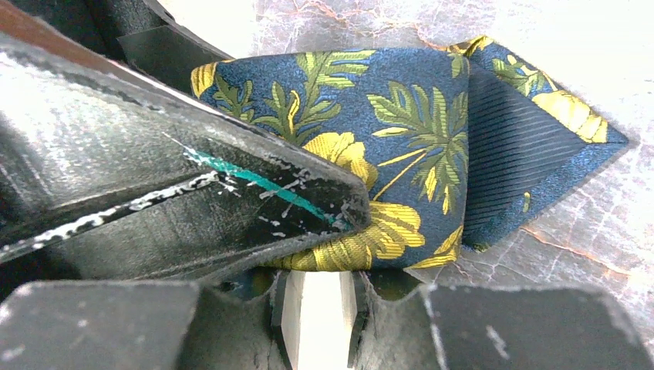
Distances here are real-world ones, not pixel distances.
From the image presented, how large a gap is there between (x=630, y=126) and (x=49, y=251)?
14.3cm

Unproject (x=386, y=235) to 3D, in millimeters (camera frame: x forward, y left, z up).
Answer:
(88, -16, -13)

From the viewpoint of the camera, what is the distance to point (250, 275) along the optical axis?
3.29 inches

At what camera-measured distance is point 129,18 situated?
0.123m

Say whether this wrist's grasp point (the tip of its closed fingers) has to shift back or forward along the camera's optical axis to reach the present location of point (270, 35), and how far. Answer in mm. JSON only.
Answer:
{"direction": "forward", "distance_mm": 23}

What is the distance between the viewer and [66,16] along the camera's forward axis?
11.0 centimetres

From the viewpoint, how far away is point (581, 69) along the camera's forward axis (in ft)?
0.314

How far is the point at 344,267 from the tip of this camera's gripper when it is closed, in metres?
0.060

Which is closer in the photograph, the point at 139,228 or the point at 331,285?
the point at 139,228

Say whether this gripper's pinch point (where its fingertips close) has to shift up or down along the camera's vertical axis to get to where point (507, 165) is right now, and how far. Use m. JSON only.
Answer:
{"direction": "up", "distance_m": 0.023}

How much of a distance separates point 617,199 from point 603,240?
0.013 metres

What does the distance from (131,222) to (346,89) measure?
5.9 cm

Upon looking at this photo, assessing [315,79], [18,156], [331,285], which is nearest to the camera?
[18,156]

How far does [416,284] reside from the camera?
0.253 ft

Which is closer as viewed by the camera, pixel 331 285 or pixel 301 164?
pixel 301 164

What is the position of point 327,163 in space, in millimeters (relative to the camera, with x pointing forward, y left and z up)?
(74, 0, 5)

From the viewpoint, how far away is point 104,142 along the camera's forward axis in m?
0.062

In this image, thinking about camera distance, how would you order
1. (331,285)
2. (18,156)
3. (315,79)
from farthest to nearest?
(331,285) → (315,79) → (18,156)

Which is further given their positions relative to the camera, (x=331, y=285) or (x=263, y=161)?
(x=331, y=285)

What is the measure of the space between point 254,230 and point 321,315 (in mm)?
108

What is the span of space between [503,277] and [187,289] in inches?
4.38

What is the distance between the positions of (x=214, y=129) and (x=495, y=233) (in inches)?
3.70

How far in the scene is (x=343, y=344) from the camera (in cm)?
16.1

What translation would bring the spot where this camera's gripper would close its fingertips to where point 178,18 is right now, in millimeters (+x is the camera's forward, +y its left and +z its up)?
(75, 98, 131)

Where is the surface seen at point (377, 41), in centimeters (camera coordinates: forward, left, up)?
(13.5, -2.1, 5.9)

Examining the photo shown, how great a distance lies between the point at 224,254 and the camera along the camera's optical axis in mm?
77

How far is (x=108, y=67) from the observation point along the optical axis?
5.9 cm
